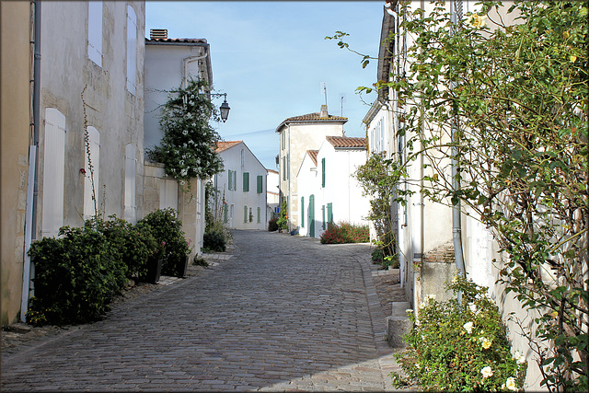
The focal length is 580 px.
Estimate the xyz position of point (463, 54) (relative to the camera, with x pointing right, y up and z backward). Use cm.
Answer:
(118, 99, -404)

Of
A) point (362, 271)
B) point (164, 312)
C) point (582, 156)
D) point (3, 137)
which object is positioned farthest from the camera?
point (362, 271)

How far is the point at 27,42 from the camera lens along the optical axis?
728cm

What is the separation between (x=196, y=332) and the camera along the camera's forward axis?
23.7ft

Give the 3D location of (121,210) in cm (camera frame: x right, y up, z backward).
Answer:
(-355, -28, -1191)

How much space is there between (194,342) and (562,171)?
180 inches

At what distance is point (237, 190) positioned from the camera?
4484 cm

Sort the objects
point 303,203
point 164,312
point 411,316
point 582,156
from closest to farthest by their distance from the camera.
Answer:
point 582,156, point 411,316, point 164,312, point 303,203

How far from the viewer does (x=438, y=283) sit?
7398 mm

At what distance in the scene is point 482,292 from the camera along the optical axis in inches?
214

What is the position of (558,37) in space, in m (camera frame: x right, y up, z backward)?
(1.71, 1.03, -3.75)

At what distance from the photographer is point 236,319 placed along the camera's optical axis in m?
8.16

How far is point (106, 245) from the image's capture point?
848 centimetres

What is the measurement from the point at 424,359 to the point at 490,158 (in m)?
1.83

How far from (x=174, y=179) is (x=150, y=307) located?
6.73m

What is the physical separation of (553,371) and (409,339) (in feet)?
5.42

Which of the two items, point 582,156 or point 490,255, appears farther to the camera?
point 490,255

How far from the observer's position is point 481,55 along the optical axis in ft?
13.4

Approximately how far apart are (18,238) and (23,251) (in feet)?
0.63

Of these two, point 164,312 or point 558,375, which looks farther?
point 164,312

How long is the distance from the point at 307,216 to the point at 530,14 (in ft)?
99.4

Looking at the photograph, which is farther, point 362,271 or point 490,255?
point 362,271

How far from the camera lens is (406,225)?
9039 mm
